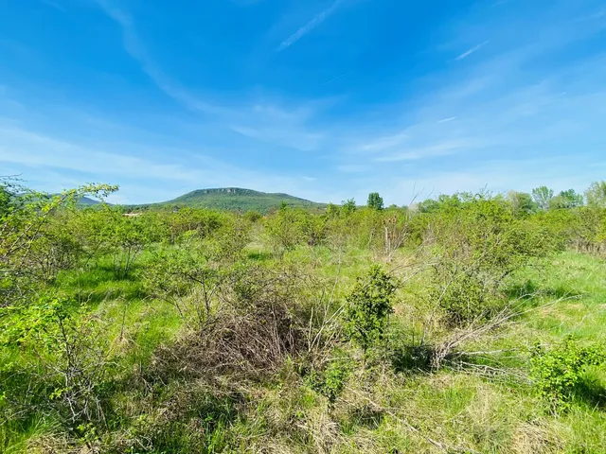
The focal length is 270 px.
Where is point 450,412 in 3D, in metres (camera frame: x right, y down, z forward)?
(1.66, 2.09, 3.09)

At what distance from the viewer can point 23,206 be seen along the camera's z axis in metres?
3.47

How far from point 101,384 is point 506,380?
192 inches

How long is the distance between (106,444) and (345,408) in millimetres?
2337

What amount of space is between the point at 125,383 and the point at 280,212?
49.5 feet

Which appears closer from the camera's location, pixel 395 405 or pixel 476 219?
pixel 395 405

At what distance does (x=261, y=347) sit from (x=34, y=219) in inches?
125

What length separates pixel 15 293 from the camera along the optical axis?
3.76 m

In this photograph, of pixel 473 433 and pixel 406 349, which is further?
pixel 406 349

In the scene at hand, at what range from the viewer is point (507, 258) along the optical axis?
22.0ft

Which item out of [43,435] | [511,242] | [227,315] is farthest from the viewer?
[511,242]

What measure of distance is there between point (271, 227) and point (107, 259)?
22.2 feet

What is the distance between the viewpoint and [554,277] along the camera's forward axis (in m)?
9.01

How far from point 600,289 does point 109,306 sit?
12.5 metres

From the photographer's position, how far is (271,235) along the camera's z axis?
1296 centimetres

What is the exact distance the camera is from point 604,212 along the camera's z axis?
2023 centimetres

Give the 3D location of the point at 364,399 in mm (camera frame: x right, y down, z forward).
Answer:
(710, 2009, 3193)

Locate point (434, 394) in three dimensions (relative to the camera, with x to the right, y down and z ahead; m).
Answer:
(1.61, 2.07, 3.38)

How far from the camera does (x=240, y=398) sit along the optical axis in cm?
333

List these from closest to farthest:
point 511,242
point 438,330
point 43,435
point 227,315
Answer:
point 43,435 → point 227,315 → point 438,330 → point 511,242

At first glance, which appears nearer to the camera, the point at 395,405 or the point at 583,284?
the point at 395,405

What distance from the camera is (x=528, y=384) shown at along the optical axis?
11.5ft

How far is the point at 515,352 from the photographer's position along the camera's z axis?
14.0 ft
